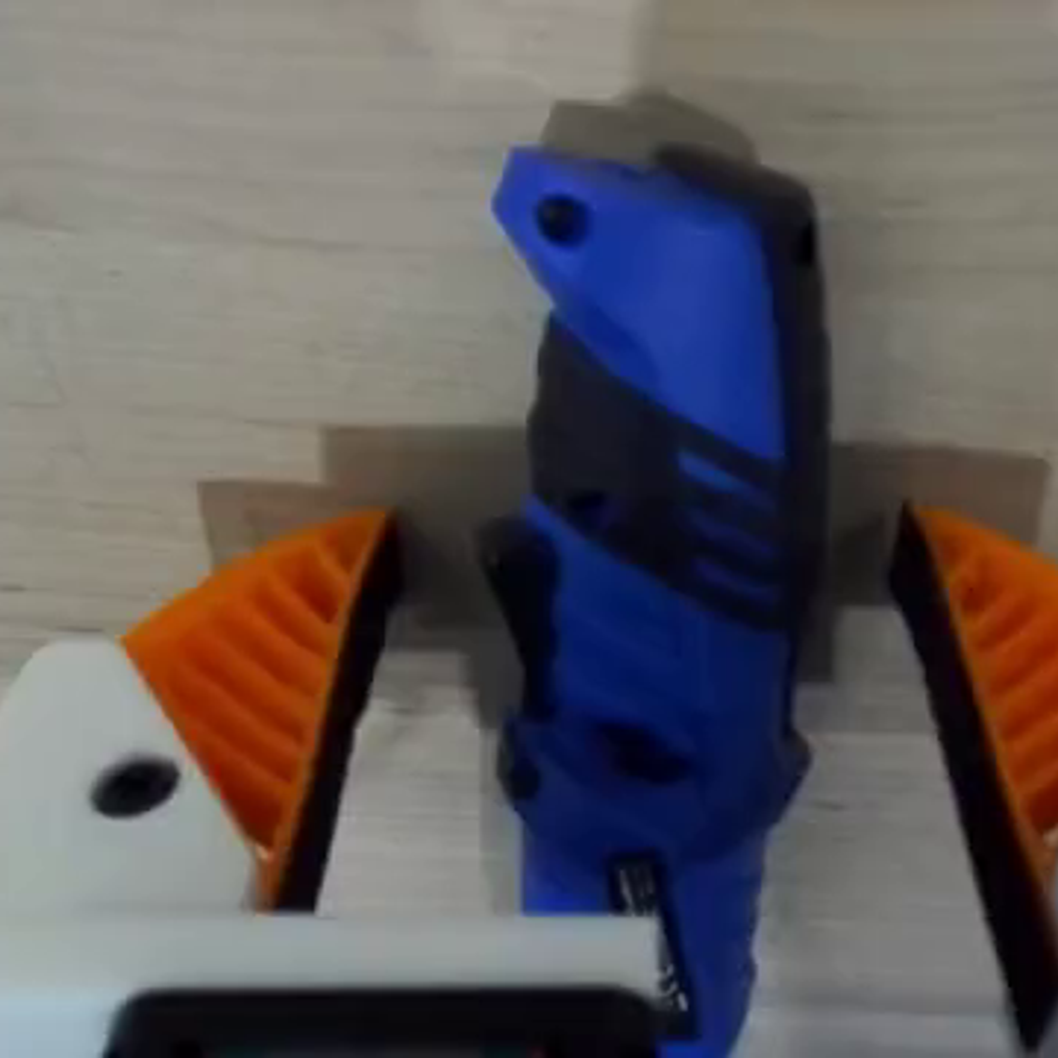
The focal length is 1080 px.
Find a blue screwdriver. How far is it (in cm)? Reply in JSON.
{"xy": [665, 533], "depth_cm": 18.0}
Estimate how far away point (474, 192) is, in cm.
17.6
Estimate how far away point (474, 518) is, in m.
0.204
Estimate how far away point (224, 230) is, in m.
0.177
